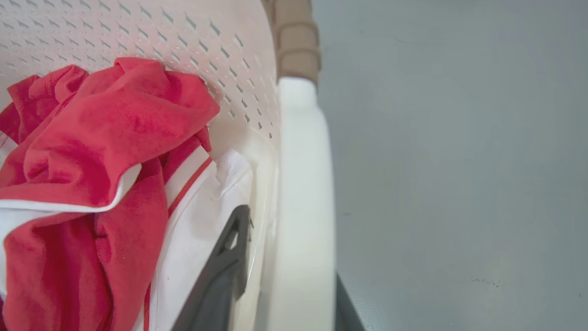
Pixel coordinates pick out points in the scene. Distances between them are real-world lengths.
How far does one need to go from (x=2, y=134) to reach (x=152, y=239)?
171mm

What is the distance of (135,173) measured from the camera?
0.12 meters

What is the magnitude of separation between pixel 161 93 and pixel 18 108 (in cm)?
13.8

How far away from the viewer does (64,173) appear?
108mm

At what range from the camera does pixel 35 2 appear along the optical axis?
124mm

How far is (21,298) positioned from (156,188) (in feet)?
0.23

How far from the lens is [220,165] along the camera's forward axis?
16.3 cm

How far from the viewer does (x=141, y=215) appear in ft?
0.42

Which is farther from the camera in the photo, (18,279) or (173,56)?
(173,56)

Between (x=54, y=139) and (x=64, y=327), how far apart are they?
0.279 feet

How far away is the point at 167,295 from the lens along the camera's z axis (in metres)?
0.14

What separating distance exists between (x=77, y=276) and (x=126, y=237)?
28 millimetres

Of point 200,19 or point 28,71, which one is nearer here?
point 200,19

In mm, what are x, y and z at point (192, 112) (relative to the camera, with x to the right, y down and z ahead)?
(-49, -26, 133)

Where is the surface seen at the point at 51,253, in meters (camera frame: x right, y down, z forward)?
(-0.105, 0.039, 0.110)

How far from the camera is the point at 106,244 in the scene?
122 mm

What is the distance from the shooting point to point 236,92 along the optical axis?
0.15 m

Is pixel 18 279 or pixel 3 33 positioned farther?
pixel 3 33

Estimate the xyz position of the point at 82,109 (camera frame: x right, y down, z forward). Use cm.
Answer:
(-9.2, -2.4, 11.2)

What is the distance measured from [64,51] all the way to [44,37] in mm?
12

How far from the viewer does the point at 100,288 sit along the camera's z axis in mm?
124
